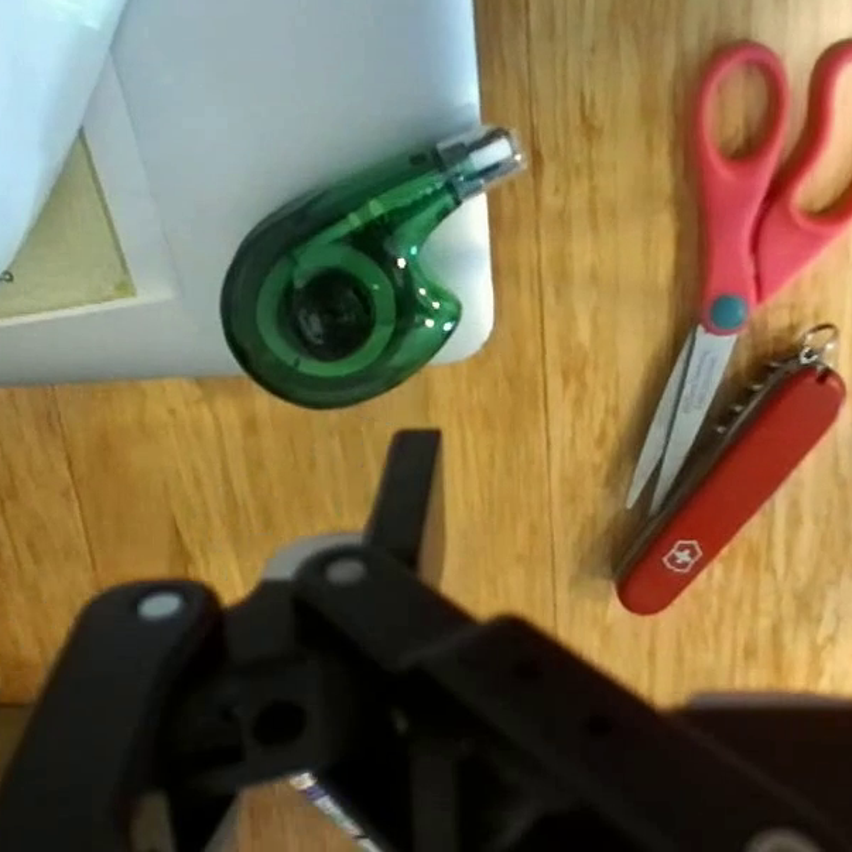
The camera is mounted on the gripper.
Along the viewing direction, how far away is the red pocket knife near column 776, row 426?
~27.2 cm
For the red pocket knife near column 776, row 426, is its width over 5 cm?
nope
